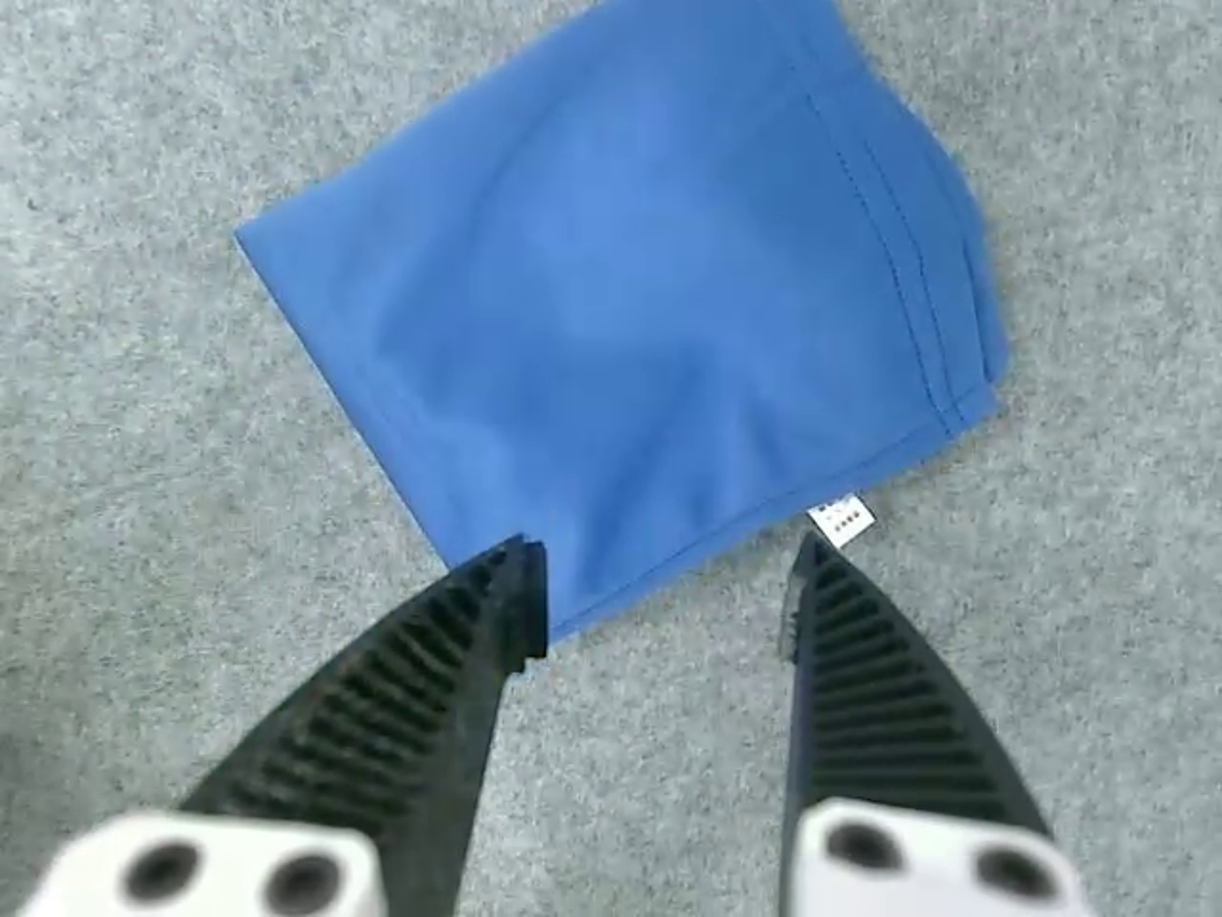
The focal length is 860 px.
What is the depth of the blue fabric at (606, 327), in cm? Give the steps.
Real span ≈ 16.9 cm
Endpoints: (384, 467), (925, 128)
Span in the image = √((925 − 384)² + (467 − 128)²) = 638 px
Depth = focal length × real span / span in the image = 860 × 16.9 / 638 = 22.8 cm
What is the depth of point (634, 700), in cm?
27.2
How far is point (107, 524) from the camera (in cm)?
26.0
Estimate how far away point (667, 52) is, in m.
0.220
